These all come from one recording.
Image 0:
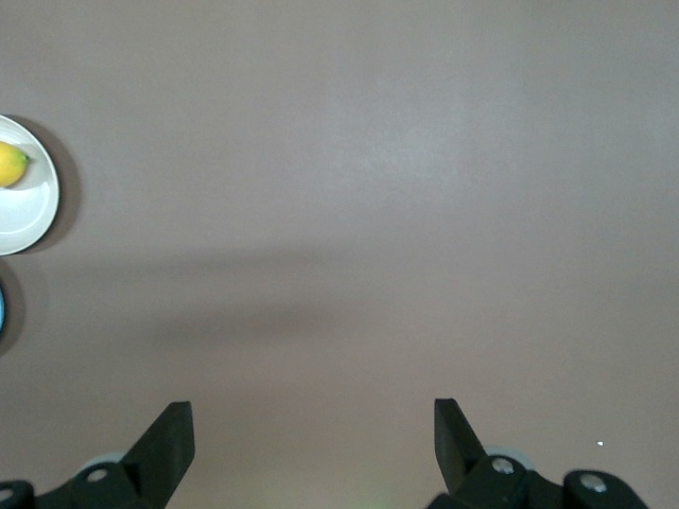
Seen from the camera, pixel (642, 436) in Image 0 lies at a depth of 0.664 m.
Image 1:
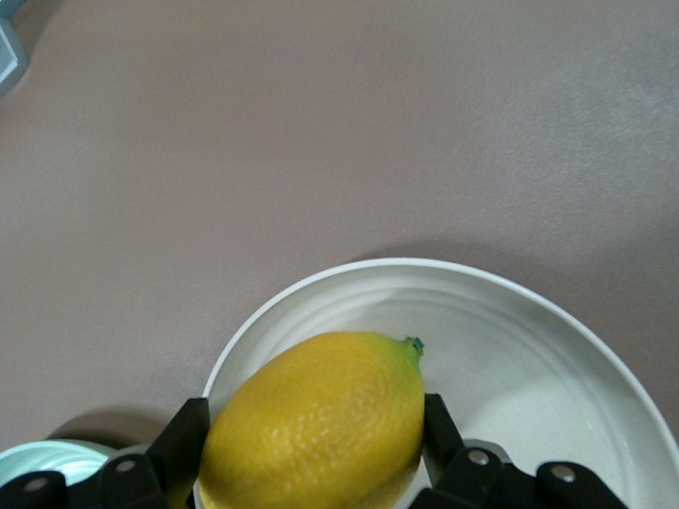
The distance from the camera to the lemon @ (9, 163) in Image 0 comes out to 0.538 m.
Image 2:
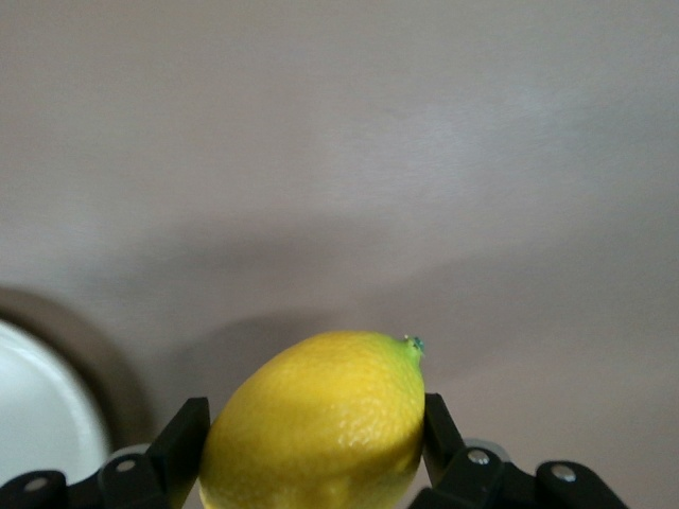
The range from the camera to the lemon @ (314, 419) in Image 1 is 0.119 m.
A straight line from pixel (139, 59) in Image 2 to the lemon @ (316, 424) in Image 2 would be 0.214 m long.
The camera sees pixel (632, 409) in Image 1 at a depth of 0.144 m.
